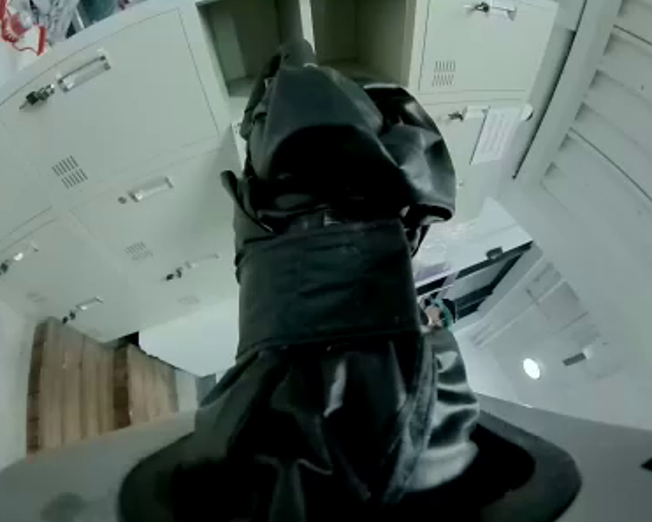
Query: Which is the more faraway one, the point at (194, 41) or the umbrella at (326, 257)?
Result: My answer is the point at (194, 41).
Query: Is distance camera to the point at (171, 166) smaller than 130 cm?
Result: yep
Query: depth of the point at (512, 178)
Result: The camera is 168.5 cm from the point at (512, 178).
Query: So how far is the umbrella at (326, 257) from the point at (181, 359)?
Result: My estimate is 128.5 cm.
